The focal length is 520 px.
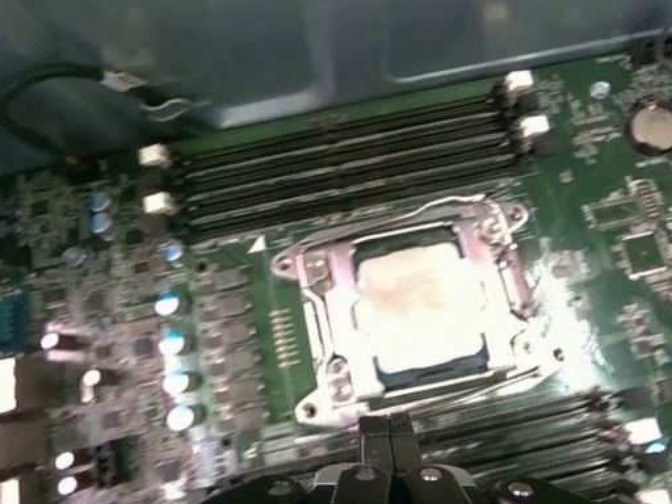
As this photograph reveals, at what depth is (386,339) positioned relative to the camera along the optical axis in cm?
19.0

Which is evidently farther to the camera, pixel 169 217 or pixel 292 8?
pixel 169 217

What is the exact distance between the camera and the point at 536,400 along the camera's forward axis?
0.616ft

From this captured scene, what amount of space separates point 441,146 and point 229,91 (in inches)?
3.48

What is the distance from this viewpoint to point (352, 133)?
214mm

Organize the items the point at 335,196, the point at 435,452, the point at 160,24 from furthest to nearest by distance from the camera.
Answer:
1. the point at 335,196
2. the point at 435,452
3. the point at 160,24

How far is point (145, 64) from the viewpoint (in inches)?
7.05

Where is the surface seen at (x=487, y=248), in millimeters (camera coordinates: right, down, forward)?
(58, -1, 197)

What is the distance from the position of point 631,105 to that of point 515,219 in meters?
0.074

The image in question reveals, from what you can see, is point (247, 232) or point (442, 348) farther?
point (247, 232)

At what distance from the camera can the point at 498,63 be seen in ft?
0.704

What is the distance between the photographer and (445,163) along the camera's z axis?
209 mm

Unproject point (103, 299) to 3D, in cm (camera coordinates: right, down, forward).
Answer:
(-9.1, 1.9, 20.7)

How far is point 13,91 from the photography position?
0.165 metres

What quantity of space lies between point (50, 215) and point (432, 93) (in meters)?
0.167

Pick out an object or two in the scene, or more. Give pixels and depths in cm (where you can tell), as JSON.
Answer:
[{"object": "thin wire lever", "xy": [432, 204]}, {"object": "green motherboard", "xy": [649, 242], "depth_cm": 20.0}, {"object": "cpu cover", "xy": [331, 277], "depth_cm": 19.9}]

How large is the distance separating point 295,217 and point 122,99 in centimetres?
7.7

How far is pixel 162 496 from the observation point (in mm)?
189
